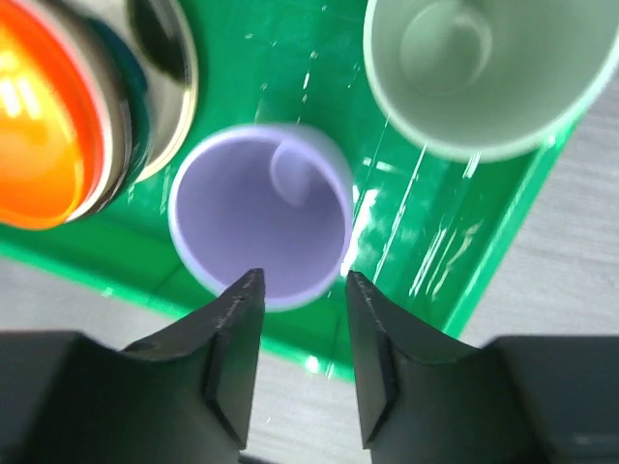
sensor-to-surface at x=165, y=313 distance (cm) ... 25
sensor-to-surface at x=561, y=284 distance (cm) ... 25
sensor-to-pale sage-green cup located at x=488, y=68 distance (cm) ... 20
